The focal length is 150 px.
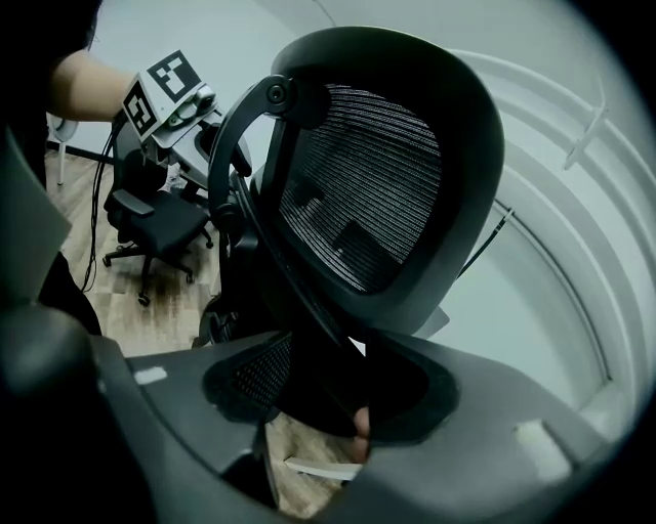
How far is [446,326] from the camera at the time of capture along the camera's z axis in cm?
78.8

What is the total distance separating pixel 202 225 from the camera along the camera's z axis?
33.01 inches

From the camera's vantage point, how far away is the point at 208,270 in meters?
1.055

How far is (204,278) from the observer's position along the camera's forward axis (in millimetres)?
985

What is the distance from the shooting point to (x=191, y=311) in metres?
0.772

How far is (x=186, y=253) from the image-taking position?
98.3 centimetres
